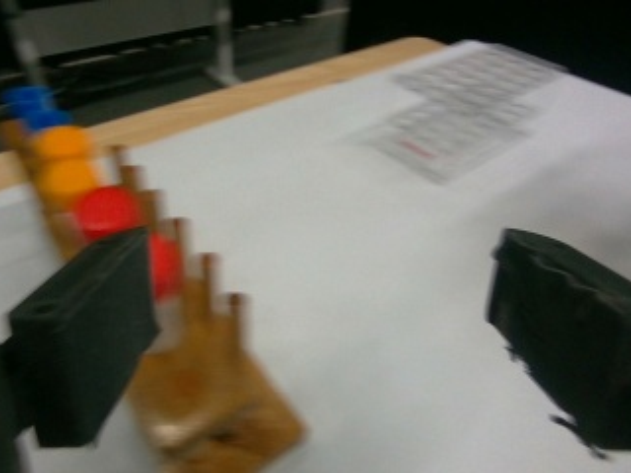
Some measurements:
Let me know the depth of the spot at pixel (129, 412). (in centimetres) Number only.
21.5

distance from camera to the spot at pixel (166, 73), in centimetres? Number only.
191.5

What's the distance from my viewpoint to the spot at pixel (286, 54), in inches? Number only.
86.9

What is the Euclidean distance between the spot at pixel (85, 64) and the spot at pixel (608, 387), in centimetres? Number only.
230.6

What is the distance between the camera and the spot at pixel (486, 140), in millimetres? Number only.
457

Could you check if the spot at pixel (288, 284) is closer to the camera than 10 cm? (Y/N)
N

